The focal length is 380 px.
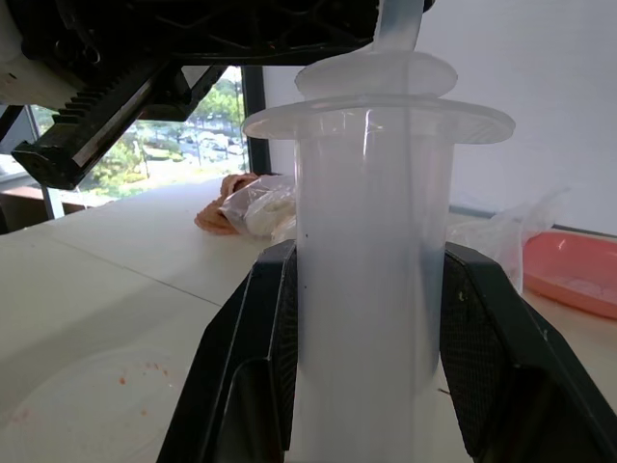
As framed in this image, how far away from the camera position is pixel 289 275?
8.4 cm

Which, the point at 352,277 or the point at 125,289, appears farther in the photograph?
the point at 125,289

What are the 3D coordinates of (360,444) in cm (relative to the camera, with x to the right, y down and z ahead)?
(1.3, 5.0, 8.8)

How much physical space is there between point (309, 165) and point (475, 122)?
0.117 ft

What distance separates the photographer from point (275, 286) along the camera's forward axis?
7.6 centimetres

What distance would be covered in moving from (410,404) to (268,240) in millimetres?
451

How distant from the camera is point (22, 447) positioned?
0.824ft

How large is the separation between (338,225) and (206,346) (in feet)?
0.118

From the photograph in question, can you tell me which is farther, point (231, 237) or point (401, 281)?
point (231, 237)

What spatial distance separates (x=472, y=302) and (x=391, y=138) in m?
0.035

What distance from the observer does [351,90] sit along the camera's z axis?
78 mm

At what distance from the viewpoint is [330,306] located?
0.275 feet

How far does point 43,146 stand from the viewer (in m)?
0.089

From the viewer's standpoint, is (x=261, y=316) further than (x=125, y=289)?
No

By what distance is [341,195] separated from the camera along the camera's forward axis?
80 millimetres

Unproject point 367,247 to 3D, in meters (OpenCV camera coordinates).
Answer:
(0.013, 0.003, 0.079)

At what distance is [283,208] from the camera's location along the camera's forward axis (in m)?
0.492

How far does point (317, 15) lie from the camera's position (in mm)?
86

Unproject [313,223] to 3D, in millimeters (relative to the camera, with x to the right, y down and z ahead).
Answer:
(2, -2, 85)

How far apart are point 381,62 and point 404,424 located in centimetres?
7.9

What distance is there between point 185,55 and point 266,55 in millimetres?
23
